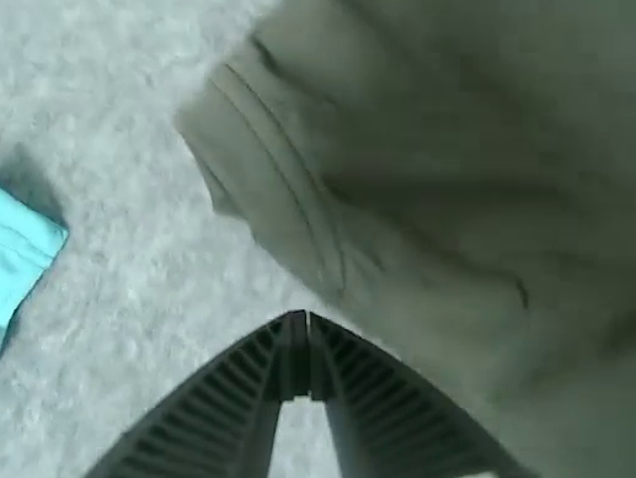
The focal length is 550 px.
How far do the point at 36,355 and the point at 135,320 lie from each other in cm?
5.6

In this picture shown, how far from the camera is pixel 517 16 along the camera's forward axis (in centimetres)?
17.3

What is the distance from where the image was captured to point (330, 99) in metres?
0.18

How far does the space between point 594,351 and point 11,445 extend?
24.6 centimetres

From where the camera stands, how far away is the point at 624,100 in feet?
0.53

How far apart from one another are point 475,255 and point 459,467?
0.305 ft

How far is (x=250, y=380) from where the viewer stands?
4.28 inches

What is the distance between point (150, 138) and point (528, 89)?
143mm

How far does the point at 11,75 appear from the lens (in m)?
0.25

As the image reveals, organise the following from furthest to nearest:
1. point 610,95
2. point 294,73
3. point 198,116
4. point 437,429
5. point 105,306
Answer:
point 105,306 → point 198,116 → point 294,73 → point 610,95 → point 437,429

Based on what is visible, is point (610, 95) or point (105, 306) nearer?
point (610, 95)

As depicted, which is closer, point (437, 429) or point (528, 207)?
point (437, 429)

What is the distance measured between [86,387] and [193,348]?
0.183 feet

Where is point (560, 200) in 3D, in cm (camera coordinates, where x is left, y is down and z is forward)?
(-7.5, -1.2, 17.0)

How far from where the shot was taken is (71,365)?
0.24 meters

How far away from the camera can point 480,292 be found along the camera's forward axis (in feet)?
0.54

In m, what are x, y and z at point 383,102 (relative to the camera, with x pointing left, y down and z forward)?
(-0.021, -0.043, 0.176)

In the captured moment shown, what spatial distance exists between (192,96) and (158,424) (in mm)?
151

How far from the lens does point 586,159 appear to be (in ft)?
0.55

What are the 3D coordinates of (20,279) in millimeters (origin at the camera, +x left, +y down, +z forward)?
(123, 17, 237)

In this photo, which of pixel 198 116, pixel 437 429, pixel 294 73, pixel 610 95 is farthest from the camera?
pixel 198 116

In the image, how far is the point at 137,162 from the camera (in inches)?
8.97

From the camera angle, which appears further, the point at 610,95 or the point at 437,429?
the point at 610,95
